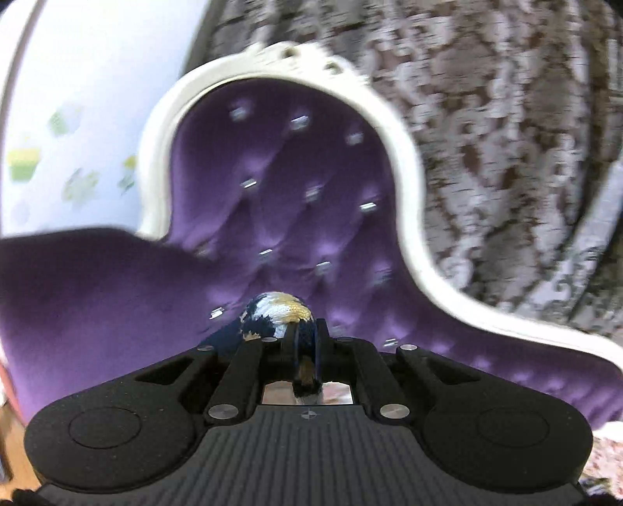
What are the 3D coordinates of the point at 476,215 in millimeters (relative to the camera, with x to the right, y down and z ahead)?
(291, -76, 436)

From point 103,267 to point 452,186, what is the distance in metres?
0.539

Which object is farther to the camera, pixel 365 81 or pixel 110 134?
pixel 365 81

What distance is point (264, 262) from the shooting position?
456 millimetres

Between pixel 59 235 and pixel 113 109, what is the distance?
24.9cm

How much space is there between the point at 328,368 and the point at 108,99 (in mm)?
521

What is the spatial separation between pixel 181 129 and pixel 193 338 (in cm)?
31.3

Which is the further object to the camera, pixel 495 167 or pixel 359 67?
pixel 359 67

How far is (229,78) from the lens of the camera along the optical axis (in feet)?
1.262

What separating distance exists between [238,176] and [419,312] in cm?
37.6

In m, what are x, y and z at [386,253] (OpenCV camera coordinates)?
(0.133, -0.010, 0.477)

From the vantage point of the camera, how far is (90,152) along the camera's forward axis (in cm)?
36.2

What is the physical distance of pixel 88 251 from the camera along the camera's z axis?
28.0cm

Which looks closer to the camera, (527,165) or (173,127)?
(173,127)

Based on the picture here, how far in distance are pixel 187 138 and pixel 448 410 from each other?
1.413 feet

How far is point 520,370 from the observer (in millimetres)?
410

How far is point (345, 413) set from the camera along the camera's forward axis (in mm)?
61

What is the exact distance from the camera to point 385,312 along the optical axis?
0.481 metres

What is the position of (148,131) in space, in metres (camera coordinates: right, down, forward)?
(-0.230, -0.185, 0.342)

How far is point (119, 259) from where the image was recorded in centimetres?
31.4

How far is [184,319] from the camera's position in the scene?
0.391 m
